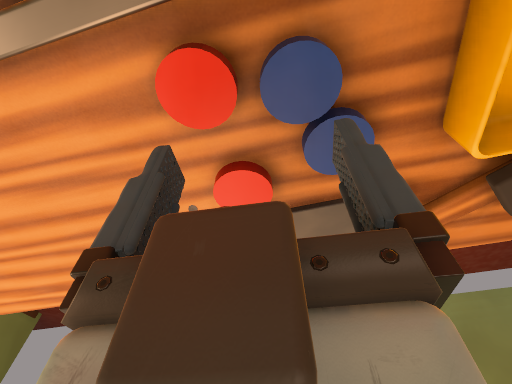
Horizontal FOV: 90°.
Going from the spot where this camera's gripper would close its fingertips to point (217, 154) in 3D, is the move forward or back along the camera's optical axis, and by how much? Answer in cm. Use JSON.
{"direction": "forward", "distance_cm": 5.7}

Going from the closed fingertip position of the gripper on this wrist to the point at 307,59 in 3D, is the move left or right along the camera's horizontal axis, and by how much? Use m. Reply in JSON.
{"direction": "right", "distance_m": 0.032}

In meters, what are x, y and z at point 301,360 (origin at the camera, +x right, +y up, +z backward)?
(0.006, -0.022, -0.034)

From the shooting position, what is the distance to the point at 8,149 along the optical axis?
20.9cm

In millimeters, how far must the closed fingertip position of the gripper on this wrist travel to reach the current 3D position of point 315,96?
57

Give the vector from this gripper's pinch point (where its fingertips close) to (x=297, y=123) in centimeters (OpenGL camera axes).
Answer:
(3.1, 2.4, -2.5)

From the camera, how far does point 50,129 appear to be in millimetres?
197

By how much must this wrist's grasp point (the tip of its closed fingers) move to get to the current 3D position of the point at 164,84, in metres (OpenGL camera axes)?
(-0.056, 0.044, -0.006)

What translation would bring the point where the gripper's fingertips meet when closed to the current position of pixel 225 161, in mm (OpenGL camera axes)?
(-24, 2, -62)

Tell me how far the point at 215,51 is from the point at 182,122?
0.167 ft

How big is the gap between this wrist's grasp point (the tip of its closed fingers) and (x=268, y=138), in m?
0.052

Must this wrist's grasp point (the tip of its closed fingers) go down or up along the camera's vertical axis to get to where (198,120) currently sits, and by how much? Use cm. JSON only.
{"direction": "up", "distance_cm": 2.6}

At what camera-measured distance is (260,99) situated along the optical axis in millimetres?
183

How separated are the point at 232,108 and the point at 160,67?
0.049m

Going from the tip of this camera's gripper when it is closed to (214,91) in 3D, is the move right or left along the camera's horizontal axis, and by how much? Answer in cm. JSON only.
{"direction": "left", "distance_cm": 2.5}

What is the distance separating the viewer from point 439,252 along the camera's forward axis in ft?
0.248

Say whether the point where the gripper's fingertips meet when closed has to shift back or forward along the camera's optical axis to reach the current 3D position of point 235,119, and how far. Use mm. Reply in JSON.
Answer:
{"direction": "forward", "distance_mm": 36}

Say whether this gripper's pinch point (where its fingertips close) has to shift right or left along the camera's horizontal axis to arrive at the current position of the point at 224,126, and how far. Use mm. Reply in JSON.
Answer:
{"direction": "left", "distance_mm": 22}

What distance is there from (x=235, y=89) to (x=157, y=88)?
5.0 centimetres

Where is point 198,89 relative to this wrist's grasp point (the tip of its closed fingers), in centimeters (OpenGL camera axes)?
(-3.5, 4.2, -0.9)
